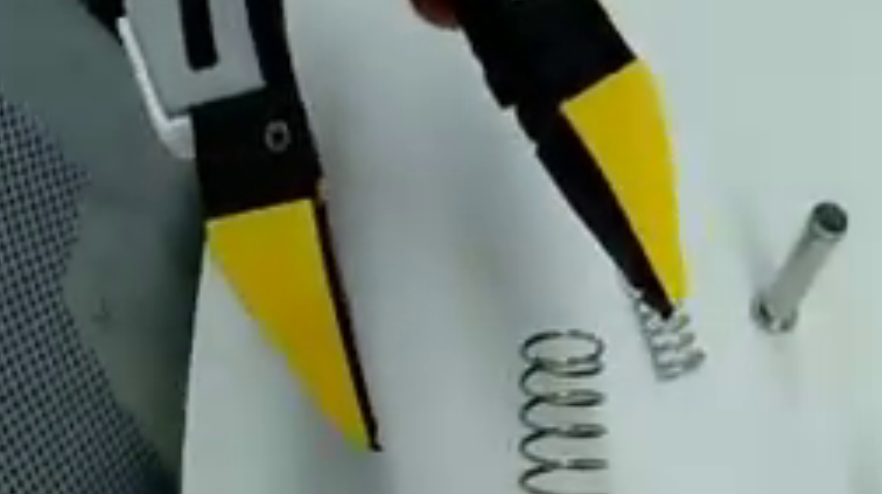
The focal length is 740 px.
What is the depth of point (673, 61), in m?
0.31
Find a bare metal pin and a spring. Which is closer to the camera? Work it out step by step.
Bare metal pin: at (827, 225), depth ≈ 19.4 cm
Spring: at (561, 383), depth ≈ 23.0 cm
Depths: 19.4 < 23.0
Closer to the camera: bare metal pin
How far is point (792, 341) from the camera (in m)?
0.24
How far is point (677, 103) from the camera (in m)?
0.30
